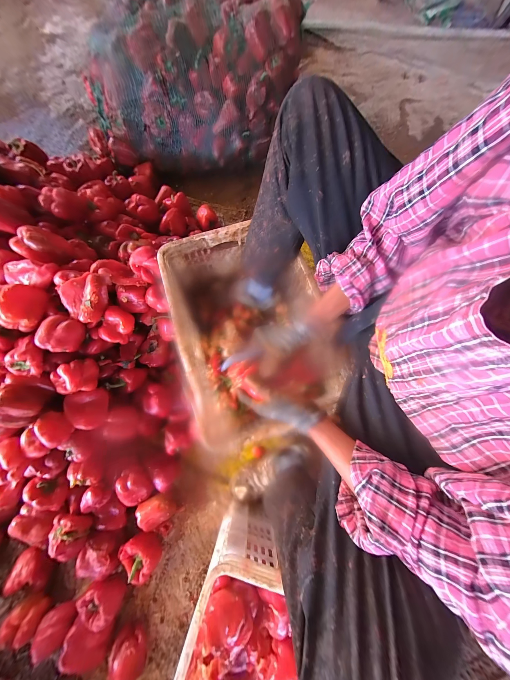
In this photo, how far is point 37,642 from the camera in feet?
1.682

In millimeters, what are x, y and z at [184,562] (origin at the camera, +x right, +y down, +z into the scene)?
(-192, 609, 588)

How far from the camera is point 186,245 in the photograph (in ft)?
1.779

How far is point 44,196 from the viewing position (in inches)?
21.80

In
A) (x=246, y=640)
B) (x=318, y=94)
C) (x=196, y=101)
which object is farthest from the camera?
(x=196, y=101)

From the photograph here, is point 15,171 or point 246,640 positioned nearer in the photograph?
point 246,640

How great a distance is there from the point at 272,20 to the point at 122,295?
2.610 feet

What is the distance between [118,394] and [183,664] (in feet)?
1.663

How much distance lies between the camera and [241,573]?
360 mm

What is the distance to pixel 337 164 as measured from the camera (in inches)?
12.84

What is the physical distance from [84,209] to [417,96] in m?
1.355

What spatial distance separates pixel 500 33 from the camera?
0.900 m

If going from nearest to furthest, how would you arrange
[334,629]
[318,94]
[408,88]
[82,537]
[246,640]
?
[334,629] → [318,94] → [246,640] → [82,537] → [408,88]

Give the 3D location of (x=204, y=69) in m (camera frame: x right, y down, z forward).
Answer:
(-0.134, -0.721, 0.571)

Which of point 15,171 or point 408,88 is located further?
point 408,88

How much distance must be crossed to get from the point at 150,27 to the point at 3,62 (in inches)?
31.95

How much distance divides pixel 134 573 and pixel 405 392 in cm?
74.9

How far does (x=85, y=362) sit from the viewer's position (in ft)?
1.757

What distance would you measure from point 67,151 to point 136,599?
1.473 metres

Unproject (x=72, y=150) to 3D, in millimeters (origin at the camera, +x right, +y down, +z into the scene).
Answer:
(-686, -715, 807)

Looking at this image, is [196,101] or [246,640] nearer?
[246,640]

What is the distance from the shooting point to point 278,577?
0.367 metres

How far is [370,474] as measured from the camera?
0.250 meters
